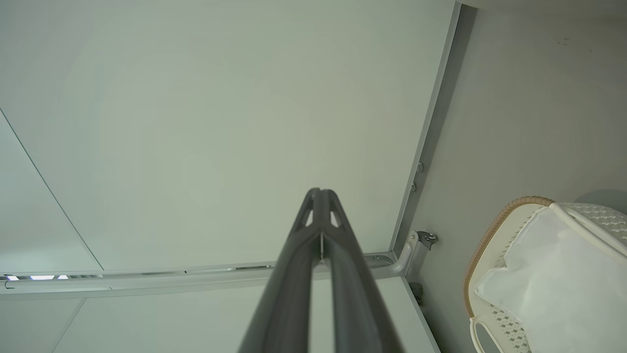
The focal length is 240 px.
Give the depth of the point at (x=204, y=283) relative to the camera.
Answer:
33.3in
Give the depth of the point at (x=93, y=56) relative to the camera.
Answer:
21.6in
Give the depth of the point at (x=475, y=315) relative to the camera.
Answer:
17.8in
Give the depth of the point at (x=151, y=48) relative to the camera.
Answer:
22.1in
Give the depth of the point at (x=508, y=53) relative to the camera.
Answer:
20.0in
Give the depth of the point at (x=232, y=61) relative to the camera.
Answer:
23.5in
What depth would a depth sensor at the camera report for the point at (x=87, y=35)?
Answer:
20.7in
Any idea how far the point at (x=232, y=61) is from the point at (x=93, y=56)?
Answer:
12.9in
